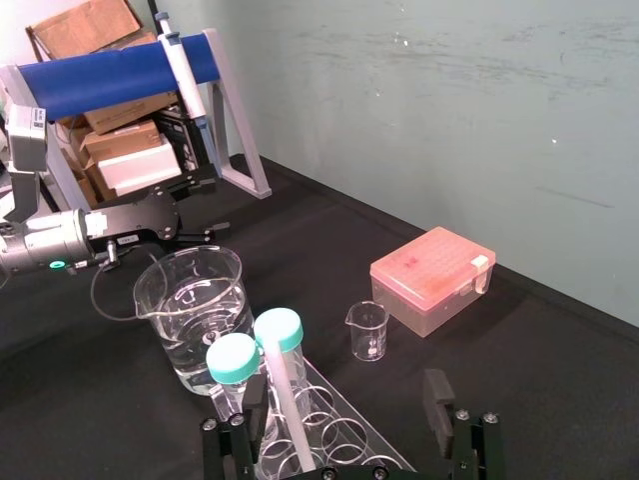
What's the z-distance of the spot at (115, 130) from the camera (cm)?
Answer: 172 cm
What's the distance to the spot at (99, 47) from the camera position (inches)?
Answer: 63 in
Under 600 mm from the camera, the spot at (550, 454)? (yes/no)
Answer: yes
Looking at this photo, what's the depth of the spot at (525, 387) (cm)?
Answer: 35 cm
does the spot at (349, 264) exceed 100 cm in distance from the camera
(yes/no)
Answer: no
